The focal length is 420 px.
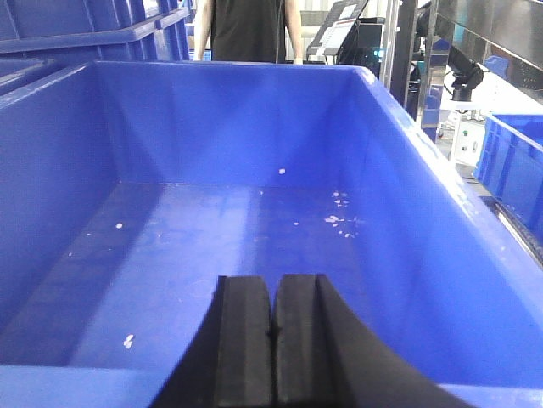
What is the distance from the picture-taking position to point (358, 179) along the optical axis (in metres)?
0.466

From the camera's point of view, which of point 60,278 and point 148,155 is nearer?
point 60,278

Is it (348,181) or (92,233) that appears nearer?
(92,233)

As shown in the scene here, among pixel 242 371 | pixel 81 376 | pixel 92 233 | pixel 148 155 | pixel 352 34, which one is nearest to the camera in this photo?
pixel 242 371

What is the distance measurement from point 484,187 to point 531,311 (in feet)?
3.231

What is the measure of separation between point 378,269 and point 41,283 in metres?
0.314

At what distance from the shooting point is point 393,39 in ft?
2.666

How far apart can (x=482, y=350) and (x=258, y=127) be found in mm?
409

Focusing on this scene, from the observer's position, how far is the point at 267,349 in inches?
3.23

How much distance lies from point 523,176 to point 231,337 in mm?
958

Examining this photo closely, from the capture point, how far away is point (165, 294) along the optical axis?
0.395m

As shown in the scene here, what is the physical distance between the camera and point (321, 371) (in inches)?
3.09

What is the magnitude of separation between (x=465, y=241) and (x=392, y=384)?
155 mm

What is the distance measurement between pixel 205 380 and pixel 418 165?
229mm

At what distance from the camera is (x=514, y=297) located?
163 mm

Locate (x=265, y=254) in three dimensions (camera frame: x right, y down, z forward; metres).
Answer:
(-0.007, 0.071, 0.452)

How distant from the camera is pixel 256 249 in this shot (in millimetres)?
459

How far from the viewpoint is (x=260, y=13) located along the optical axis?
2137 millimetres

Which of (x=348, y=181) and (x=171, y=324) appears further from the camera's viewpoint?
(x=348, y=181)

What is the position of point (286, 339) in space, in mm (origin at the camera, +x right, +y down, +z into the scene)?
(3, 30, 85)

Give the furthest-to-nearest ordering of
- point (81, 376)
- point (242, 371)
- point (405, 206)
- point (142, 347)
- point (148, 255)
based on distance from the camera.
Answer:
1. point (148, 255)
2. point (142, 347)
3. point (405, 206)
4. point (81, 376)
5. point (242, 371)

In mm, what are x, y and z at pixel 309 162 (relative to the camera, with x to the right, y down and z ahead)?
(50, -35, 568)

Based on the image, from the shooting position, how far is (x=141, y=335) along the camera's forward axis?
0.352 meters
